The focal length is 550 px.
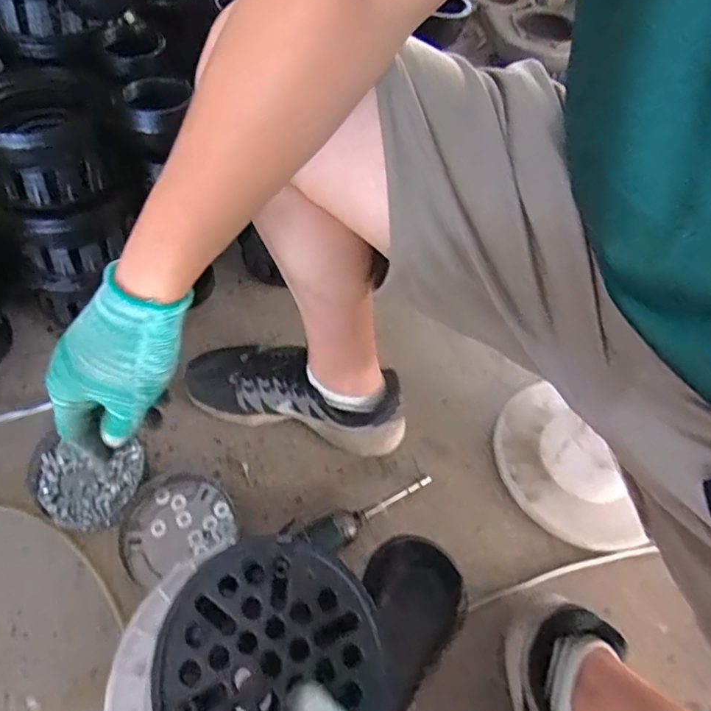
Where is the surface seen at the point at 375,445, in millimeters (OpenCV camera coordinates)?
(21, 110, 720)

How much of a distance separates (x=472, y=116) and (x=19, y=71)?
1.546 ft

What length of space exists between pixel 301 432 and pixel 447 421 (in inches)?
7.80

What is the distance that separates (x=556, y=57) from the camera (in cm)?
107.7

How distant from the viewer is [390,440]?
72.2 centimetres

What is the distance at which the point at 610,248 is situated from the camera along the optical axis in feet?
1.038

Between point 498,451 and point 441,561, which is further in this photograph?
point 498,451

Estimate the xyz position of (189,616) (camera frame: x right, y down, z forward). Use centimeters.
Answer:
(-10.3, 15.7, 34.4)

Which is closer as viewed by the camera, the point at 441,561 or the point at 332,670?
the point at 332,670

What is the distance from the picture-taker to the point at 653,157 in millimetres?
267

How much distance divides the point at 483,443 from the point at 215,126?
0.589 metres

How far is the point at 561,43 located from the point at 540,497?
87.1 centimetres

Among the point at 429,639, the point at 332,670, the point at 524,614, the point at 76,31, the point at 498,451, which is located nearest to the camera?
the point at 332,670

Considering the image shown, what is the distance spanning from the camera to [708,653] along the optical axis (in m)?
0.666

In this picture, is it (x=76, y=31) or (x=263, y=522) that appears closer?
(x=76, y=31)

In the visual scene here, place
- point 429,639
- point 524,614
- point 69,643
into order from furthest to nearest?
1. point 524,614
2. point 69,643
3. point 429,639

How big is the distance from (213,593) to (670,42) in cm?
37.5

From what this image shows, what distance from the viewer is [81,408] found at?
352 mm

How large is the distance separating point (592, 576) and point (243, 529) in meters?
0.408

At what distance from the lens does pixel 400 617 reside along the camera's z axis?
1.343 ft

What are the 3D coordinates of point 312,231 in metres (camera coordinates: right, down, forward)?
(-0.043, -0.119, 0.508)

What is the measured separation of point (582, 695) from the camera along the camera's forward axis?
521mm

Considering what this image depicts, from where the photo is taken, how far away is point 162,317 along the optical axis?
32.7 centimetres
